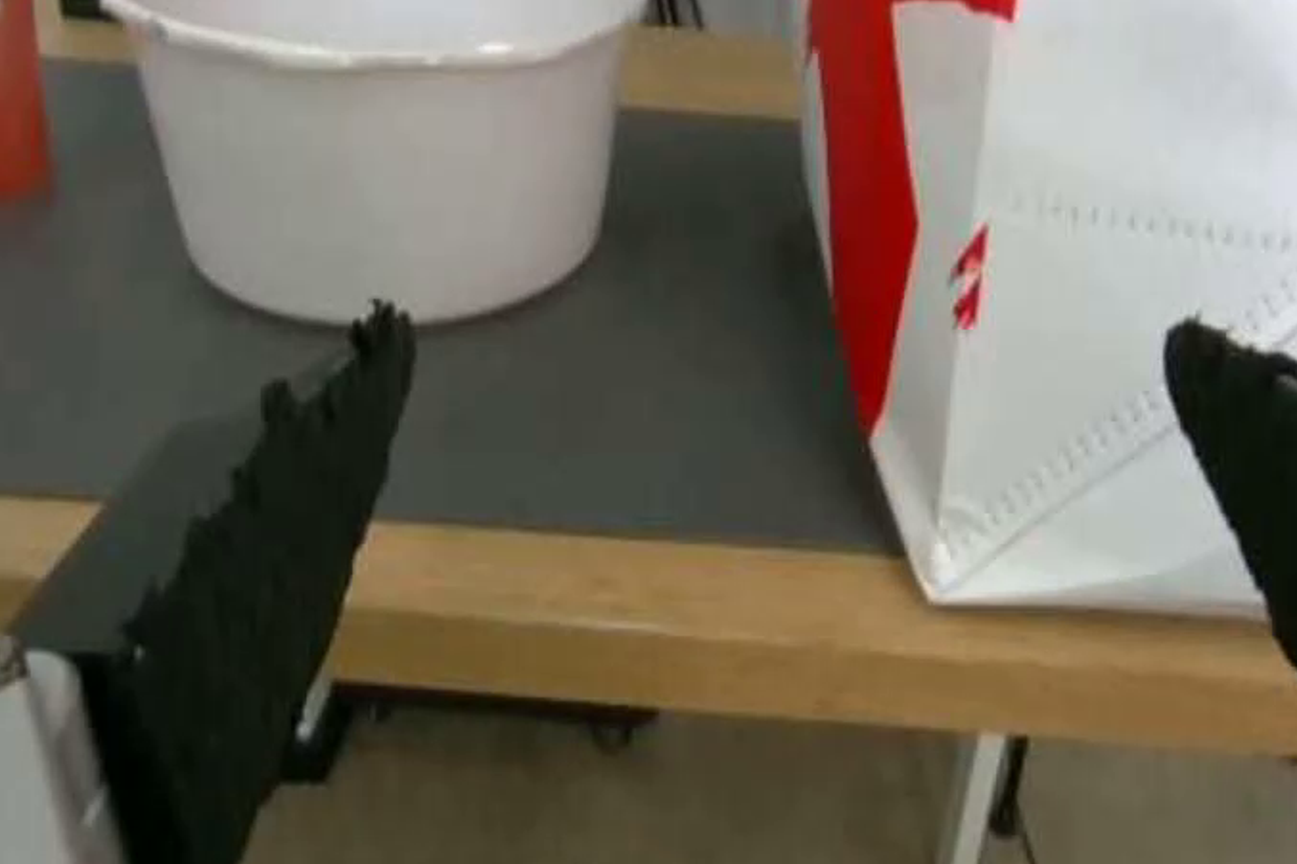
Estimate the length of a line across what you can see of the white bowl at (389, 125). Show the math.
Actual size ≈ 18.3 cm
Edge pixels: (154, 125), (612, 125)
Size in the image = 612 - 154 = 458 px
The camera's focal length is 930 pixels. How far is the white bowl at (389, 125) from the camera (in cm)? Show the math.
Distance from the camera = focal length * actual size / size in the image = 930 * 18.3 / 458 = 37.2 cm
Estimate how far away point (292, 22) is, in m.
0.500
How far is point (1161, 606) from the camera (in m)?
0.283
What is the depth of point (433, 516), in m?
0.307
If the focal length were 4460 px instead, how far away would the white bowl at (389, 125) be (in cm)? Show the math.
Distance from the camera = focal length * actual size / size in the image = 4460 * 18.3 / 458 = 178.2 cm
